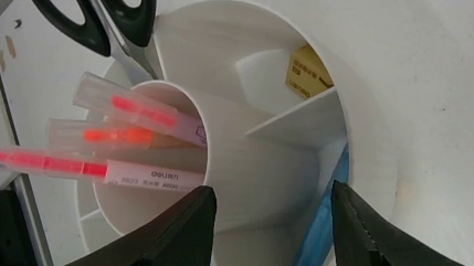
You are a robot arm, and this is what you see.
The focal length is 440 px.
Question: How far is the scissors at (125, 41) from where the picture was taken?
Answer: Roughly 20.6 centimeters from the viewpoint.

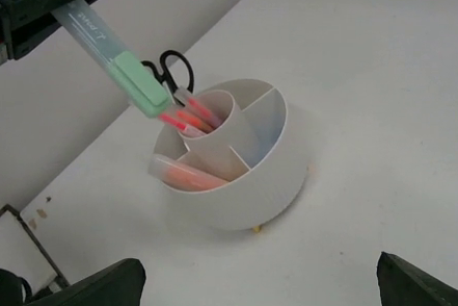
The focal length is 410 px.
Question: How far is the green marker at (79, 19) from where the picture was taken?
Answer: Roughly 26.6 centimeters from the viewpoint.

